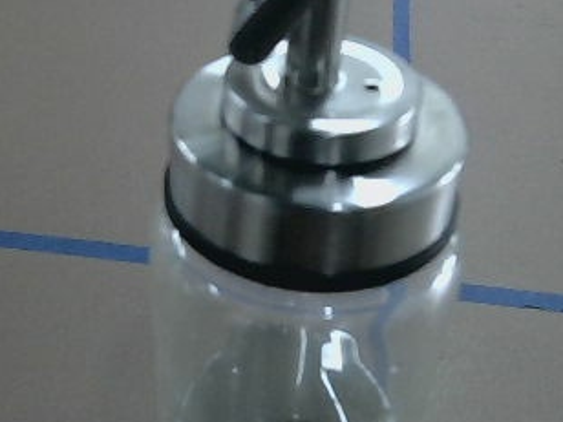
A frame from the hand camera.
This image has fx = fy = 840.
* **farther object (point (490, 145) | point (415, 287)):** point (490, 145)
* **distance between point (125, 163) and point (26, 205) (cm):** 5.2
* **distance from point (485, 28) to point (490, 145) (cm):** 12.3
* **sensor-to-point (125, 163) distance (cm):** 40.0
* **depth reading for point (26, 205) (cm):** 37.2
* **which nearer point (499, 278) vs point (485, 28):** point (499, 278)
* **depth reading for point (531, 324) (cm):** 34.0
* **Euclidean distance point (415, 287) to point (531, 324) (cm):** 20.2
